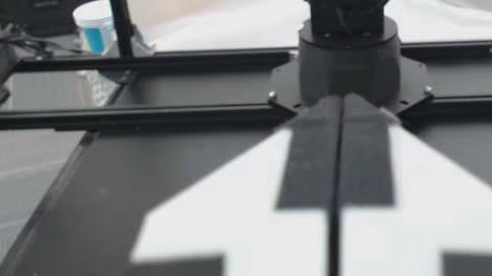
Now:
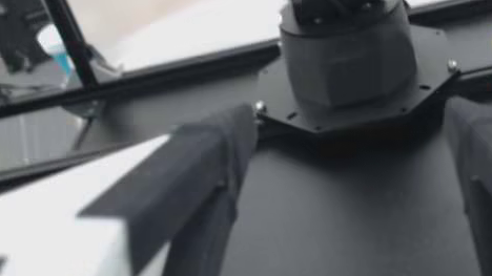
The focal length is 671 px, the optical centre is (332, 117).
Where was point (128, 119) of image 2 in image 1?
[153, 90]
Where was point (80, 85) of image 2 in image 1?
[118, 55]
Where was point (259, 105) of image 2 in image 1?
[271, 94]
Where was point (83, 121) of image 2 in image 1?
[116, 85]
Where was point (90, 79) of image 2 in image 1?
[128, 52]
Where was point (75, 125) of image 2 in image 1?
[109, 87]
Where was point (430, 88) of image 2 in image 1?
[408, 104]
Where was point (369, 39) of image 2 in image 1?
[367, 56]
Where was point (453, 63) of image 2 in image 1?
[429, 88]
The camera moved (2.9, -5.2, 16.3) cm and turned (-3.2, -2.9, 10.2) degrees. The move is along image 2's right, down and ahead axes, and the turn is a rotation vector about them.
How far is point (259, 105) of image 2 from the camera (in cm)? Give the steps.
Match in image 1: (271, 94)
Lens distortion: small
Without the rotation = (271, 94) rotated by (3.2, 2.9, -10.2) degrees = (298, 65)
Shift in y = 65 − 105 = -40 px
Pixels from centre = 65 − 117 = -52 px
Depth = (focal length × move down − pixels from centre × move ahead) / shift = (671 × (-5.2) − (-52) × 16.3) / (-40) = (-3489.2 − (-847.6)) / (-40) = -2641.6 / (-40) = 66.0 cm
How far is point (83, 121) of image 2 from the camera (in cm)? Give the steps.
Match in image 1: (116, 85)
Lens distortion: small
Without the rotation = (116, 85) rotated by (3.2, 2.9, -10.2) degrees = (147, 84)
Shift in x = 147 − 83 = 64 px
Pixels from centre = 147 − 332 = -185 px
Depth = (focal length × move right − pixels from centre × move ahead) / shift = (671 × 2.9 − (-185) × 16.3) / 64 = (1945.9 − (-3015.5)) / 64 = 4961.4 / 64 = 77.5 cm
